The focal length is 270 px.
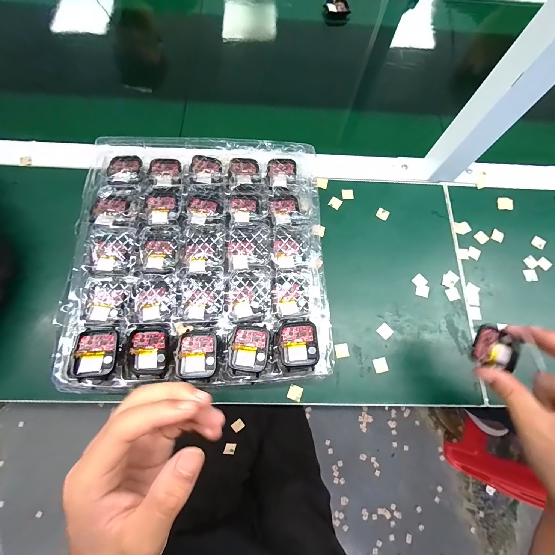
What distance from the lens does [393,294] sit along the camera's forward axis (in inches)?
13.54

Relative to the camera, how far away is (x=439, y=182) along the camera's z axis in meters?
0.394

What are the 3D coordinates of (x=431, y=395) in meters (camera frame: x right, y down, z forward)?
(0.179, 0.138, 0.314)

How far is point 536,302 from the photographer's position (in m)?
0.352

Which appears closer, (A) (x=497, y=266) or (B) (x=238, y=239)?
(B) (x=238, y=239)

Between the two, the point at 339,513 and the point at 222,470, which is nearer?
the point at 222,470

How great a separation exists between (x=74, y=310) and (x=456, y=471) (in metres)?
1.230

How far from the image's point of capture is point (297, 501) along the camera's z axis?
0.374 m

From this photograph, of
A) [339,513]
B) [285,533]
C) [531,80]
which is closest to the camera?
[531,80]

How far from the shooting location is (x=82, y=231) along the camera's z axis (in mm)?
294

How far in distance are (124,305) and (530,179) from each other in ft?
1.896

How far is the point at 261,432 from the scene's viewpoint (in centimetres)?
40.8

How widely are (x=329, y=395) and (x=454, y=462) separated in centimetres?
97.1

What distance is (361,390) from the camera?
31.1cm

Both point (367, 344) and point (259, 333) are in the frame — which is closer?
point (259, 333)

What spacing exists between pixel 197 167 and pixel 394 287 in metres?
0.291

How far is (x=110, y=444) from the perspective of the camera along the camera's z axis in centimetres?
15.6

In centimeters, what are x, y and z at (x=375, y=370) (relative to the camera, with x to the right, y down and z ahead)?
(11.5, 11.0, 31.7)

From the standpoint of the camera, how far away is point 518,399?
0.230 metres

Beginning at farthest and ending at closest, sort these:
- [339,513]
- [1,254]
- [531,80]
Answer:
[339,513], [1,254], [531,80]

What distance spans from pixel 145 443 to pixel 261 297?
156 millimetres

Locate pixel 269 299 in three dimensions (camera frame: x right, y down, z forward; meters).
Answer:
(-0.008, 0.023, 0.288)

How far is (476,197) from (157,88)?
1343mm
